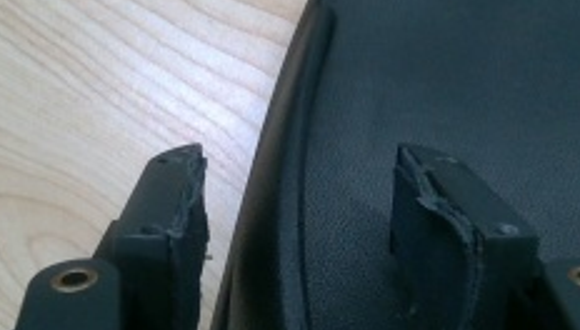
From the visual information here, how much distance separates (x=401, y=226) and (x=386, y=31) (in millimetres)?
68

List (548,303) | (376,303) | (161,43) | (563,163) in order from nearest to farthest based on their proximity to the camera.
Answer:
(548,303) < (376,303) < (563,163) < (161,43)

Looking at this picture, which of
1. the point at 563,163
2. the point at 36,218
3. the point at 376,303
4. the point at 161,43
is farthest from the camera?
the point at 161,43

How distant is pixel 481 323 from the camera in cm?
7.3

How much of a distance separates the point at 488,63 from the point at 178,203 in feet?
0.329

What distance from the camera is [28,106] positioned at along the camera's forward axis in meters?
0.174

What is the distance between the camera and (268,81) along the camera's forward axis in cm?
16.6

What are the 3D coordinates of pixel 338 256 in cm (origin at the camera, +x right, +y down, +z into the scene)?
(0.9, 1.8, 10.8)

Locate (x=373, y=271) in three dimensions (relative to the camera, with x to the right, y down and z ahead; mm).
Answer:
(16, 21, 107)

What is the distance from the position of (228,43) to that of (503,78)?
0.083 metres

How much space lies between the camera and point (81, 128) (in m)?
0.169

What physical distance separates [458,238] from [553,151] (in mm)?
70

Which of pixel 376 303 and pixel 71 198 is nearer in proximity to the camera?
pixel 376 303

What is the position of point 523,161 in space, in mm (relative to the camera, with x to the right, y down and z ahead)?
(54, -1, 130)

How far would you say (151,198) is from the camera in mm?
78

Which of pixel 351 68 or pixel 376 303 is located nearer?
pixel 376 303

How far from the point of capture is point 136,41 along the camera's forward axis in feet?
0.590

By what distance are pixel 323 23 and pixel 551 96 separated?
60 millimetres

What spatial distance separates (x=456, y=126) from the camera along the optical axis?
134 millimetres

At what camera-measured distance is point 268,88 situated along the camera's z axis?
0.166 meters

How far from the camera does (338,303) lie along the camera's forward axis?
0.102m

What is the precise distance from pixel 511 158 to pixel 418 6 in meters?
0.049

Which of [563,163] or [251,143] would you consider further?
[251,143]
